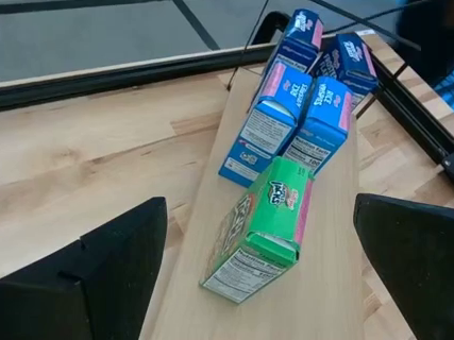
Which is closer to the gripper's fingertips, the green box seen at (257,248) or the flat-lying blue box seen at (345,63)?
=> the green box
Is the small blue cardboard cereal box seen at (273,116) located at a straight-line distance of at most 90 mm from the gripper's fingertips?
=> nope
